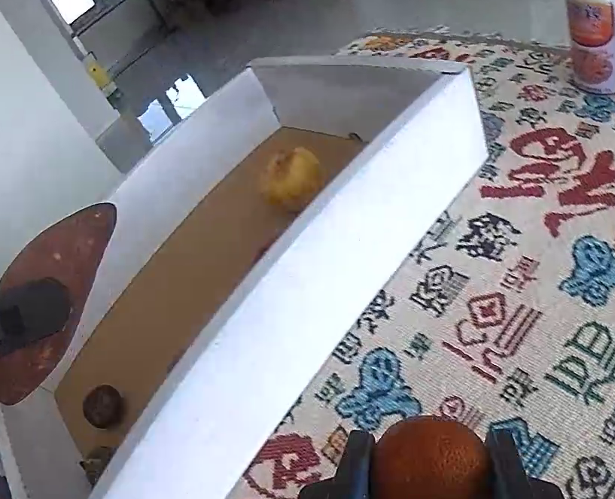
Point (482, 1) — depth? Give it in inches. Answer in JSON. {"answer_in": 77.7}
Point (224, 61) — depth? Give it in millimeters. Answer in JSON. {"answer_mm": 2837}
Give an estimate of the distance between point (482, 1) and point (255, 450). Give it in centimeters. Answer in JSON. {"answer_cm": 233.1}
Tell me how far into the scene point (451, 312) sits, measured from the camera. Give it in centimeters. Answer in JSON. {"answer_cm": 30.9}
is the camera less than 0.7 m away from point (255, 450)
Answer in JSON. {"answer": true}
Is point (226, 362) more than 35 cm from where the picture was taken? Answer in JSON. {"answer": false}
